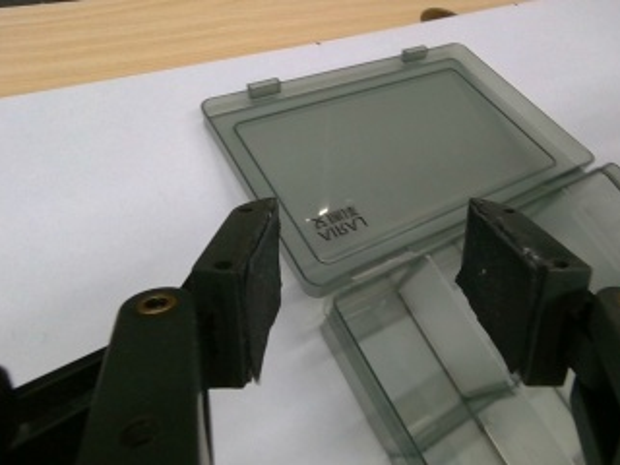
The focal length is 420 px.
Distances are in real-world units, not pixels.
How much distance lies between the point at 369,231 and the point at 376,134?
72mm

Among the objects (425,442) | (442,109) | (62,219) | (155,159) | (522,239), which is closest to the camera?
(522,239)

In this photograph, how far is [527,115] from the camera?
0.301 meters

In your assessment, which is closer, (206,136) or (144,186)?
(144,186)

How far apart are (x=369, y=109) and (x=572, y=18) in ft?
0.867

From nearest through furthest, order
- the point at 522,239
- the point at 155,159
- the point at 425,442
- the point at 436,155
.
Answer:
the point at 522,239, the point at 425,442, the point at 155,159, the point at 436,155

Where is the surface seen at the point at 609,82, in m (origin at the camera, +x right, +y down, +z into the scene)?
(0.258, -0.130, 0.338)

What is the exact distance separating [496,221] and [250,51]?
271 mm

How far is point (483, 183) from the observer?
0.848ft

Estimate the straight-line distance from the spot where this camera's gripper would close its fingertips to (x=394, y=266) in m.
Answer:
0.070

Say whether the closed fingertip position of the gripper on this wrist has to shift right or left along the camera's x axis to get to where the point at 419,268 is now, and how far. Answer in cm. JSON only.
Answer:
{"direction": "right", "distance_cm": 3.0}

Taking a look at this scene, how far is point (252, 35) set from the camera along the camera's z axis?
0.321 metres

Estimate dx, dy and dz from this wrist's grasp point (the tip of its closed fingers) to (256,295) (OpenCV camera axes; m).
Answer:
(-0.030, 0.011, -0.025)

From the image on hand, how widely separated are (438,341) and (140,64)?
0.256m

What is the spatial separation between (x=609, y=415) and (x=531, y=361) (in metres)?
0.017

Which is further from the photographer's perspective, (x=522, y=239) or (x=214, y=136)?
(x=214, y=136)

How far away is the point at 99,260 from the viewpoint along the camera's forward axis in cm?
20.2

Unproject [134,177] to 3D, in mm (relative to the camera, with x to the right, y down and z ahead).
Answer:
(-90, -28, 225)

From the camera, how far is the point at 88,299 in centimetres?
19.2

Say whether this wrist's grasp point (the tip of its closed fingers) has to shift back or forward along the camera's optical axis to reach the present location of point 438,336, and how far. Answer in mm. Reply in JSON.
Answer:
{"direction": "forward", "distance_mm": 83}

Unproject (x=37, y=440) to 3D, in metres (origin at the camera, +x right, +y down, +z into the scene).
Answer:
(-0.039, 0.030, 0.063)

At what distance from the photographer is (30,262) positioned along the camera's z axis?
196 mm

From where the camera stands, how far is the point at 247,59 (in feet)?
0.915

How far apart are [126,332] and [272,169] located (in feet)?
0.583

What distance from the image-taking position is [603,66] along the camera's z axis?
0.348 m

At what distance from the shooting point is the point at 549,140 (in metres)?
0.291

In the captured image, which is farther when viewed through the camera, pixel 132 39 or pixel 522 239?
pixel 132 39
